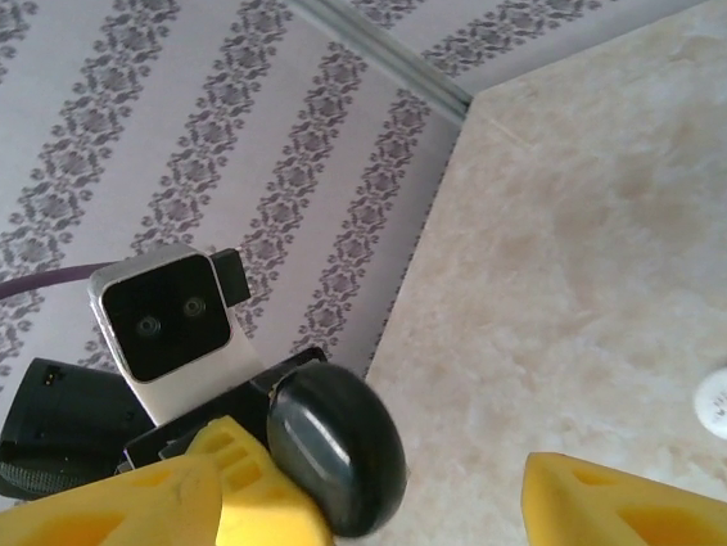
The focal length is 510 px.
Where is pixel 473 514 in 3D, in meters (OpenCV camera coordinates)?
(0.109, 0.239, 0.490)

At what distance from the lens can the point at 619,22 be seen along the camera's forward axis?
58.4cm

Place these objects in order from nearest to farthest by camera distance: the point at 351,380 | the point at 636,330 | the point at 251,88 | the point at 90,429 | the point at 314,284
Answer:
the point at 351,380 → the point at 90,429 → the point at 636,330 → the point at 251,88 → the point at 314,284

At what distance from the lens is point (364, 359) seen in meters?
0.840

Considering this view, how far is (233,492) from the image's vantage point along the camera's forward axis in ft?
0.461

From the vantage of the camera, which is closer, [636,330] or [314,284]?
[636,330]

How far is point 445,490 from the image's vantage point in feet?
1.756

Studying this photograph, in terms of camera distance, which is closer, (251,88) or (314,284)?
(251,88)

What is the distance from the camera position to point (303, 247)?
0.785m

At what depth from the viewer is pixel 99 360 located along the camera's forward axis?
667mm

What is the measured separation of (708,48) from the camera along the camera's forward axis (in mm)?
475

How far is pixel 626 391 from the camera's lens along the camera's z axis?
0.409 metres

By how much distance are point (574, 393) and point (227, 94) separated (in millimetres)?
592

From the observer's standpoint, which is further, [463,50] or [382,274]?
[382,274]

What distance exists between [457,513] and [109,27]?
715mm

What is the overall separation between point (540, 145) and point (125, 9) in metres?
0.559

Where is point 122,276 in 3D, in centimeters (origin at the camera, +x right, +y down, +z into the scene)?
(-8.5, 0.1, 17.8)

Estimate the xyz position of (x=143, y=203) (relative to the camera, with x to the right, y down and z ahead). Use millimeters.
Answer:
(-295, -93, 681)

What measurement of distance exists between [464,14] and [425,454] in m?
0.573

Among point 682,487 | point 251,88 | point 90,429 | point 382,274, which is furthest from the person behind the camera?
point 382,274

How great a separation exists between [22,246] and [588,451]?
668mm

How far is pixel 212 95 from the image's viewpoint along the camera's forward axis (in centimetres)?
71.3

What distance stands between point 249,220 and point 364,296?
0.222 meters
